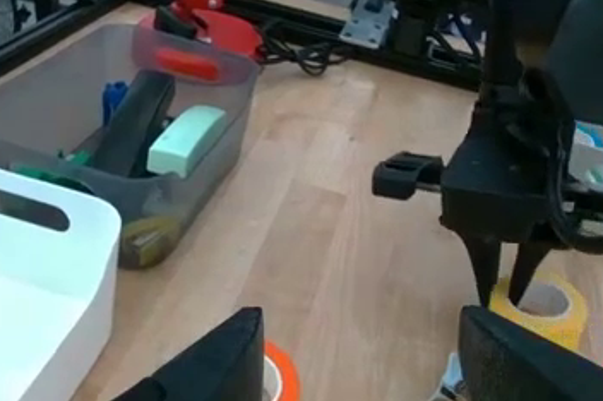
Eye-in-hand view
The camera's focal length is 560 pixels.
Question: the move, not forward, that aims the claw at the orange tape roll at (278, 376), in metres? Reply in plain English.
Answer: Roughly 0.026 metres left and 0.122 metres down.

Question: Relative to my gripper, is the yellow roll at (552, 300) on the left or the right? Reply in plain English.
Answer: Should be right.

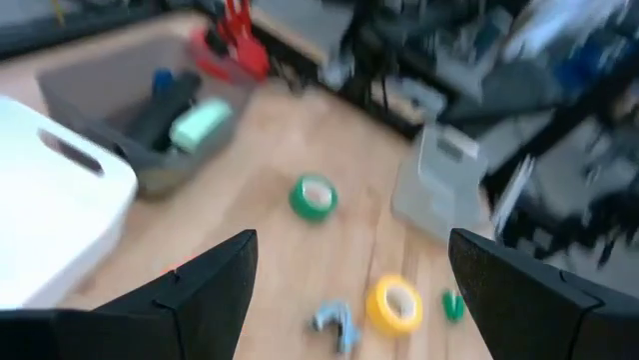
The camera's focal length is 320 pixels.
Question: the move, not forward, that aims the claw at the grey bin at (96, 89), in metres? Reply in plain English.
Answer: Roughly 0.254 metres left and 0.033 metres up.

Question: Relative to my gripper, is the mint-green block at (201, 120) on the left or the right? Reply in plain English.
Answer: Should be left.

